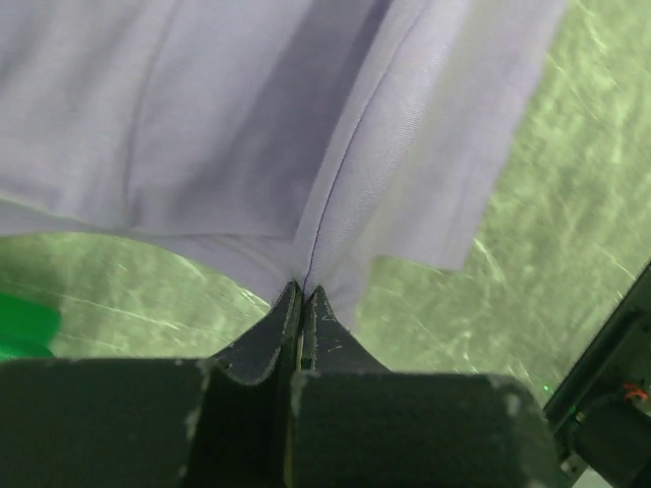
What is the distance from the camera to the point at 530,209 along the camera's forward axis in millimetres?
269

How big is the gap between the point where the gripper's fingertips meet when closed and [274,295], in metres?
0.096

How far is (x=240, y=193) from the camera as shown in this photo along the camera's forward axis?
21.7 centimetres

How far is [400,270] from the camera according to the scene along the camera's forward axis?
0.848 feet

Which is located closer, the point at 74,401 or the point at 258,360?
the point at 74,401

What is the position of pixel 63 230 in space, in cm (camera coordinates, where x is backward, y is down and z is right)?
(-20.0, -0.8, -13.2)

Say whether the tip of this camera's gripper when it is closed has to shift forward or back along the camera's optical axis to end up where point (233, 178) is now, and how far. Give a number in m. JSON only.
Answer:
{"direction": "forward", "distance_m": 0.064}

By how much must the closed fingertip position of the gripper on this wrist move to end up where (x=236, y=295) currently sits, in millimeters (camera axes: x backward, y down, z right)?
(-86, 11, -46)

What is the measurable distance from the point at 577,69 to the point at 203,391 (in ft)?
0.967

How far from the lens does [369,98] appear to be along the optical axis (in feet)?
0.576

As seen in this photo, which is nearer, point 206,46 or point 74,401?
point 74,401

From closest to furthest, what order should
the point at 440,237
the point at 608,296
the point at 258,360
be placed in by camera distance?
the point at 258,360 < the point at 440,237 < the point at 608,296

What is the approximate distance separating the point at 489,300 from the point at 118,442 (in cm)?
29.0

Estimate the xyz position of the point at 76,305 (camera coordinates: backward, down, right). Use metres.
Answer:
(-0.214, 0.032, -0.134)

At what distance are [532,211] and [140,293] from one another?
0.834ft

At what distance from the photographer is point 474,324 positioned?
28.9 cm

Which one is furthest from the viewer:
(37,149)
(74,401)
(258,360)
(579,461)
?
(579,461)

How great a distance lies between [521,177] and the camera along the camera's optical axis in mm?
259

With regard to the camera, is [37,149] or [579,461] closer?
[37,149]

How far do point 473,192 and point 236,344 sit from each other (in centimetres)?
20.8

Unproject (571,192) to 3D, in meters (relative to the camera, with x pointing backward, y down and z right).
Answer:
(-0.273, -0.037, 0.171)

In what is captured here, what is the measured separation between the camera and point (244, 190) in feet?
0.711

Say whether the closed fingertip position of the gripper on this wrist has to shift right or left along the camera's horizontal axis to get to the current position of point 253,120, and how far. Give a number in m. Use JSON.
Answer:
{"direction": "left", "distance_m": 0.031}

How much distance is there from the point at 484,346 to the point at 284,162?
0.204 meters

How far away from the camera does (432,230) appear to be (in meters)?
0.255

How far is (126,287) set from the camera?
0.218m

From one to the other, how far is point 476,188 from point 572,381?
8.07 inches
